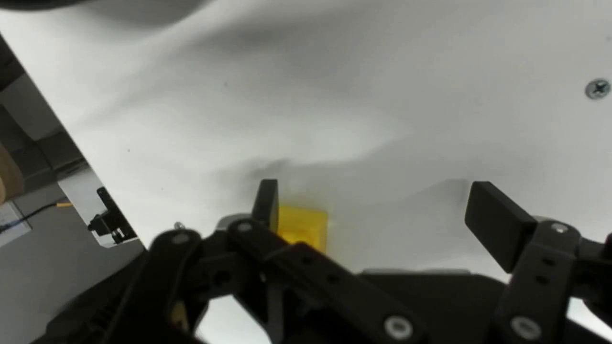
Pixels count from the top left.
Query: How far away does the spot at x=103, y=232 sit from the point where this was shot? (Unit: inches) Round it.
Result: ~29 in
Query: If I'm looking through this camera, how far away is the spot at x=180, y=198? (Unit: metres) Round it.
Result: ~0.21 m
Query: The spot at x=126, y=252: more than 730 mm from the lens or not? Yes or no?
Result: yes
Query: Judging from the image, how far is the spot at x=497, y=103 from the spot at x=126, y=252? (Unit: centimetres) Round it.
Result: ~127 cm
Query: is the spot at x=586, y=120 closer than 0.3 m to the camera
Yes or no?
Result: yes
